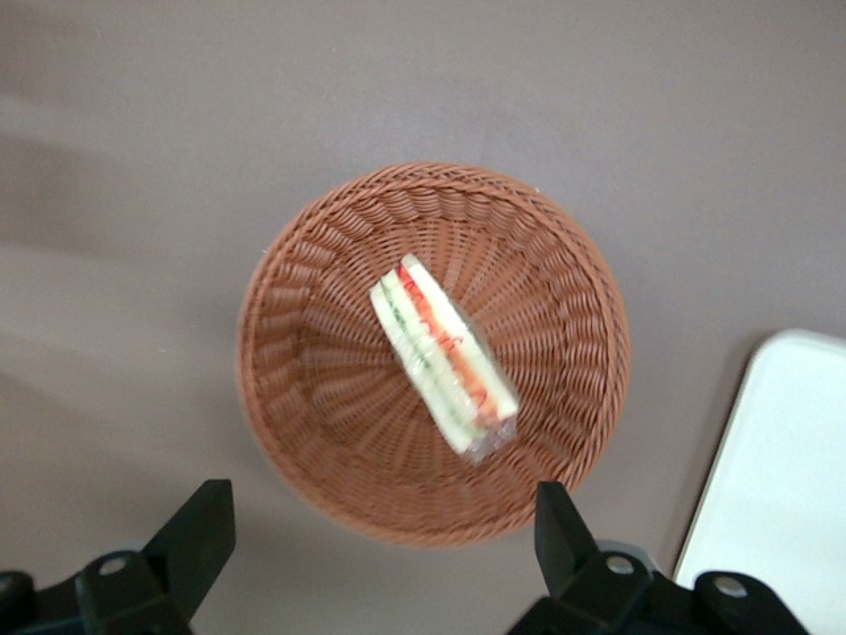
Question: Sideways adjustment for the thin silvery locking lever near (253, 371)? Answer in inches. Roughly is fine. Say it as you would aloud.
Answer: Not found.

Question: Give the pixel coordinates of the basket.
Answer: (346, 421)

